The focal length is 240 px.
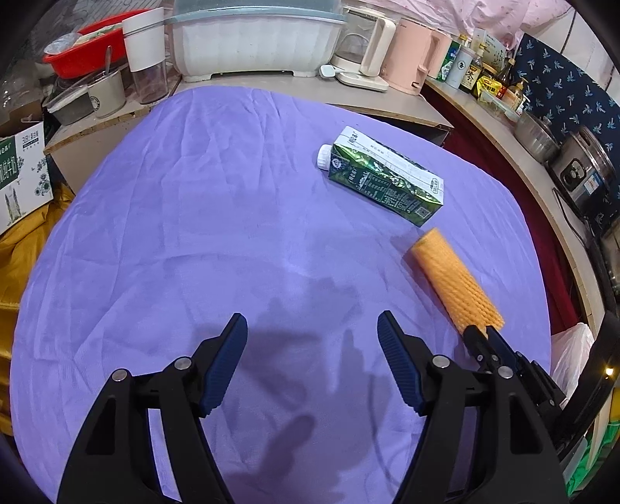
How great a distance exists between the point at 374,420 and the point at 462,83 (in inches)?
41.46

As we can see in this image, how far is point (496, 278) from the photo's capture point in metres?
0.224

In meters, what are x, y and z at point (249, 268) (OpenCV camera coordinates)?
(-0.046, 0.013, 0.176)

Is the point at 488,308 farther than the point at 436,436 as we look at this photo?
Yes

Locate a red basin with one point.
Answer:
(89,47)

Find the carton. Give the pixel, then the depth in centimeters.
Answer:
(384, 176), 20.3 centimeters

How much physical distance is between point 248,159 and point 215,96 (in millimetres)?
180

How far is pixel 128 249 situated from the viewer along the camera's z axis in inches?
6.29

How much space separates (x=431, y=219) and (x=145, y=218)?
0.963 ft

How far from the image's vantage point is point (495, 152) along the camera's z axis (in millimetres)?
440

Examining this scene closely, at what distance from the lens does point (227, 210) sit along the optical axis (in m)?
0.197

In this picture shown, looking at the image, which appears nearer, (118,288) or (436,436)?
(436,436)

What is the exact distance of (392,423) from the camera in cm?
13.5

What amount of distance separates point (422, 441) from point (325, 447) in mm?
115

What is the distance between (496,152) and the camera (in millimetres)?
436

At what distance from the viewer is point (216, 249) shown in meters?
0.178

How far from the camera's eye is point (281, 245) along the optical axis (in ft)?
0.626

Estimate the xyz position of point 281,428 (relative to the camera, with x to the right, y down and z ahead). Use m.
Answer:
(-0.019, 0.115, 0.123)

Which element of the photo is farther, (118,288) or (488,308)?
(488,308)
